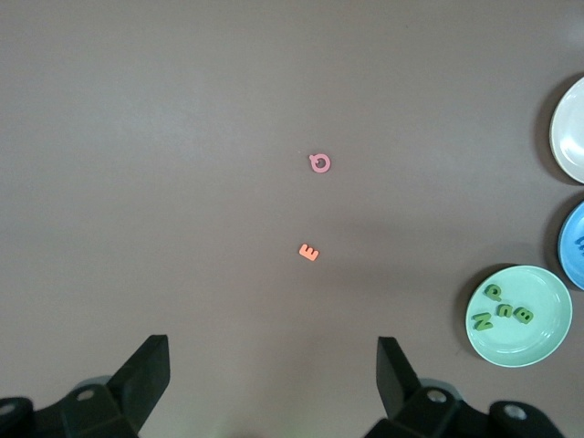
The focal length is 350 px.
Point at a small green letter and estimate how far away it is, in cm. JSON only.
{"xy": [494, 291], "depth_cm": 65.7}
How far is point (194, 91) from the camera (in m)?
0.60
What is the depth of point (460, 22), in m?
0.59
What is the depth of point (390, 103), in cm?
61.2
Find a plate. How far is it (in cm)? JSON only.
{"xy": [516, 342], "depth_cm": 68.1}
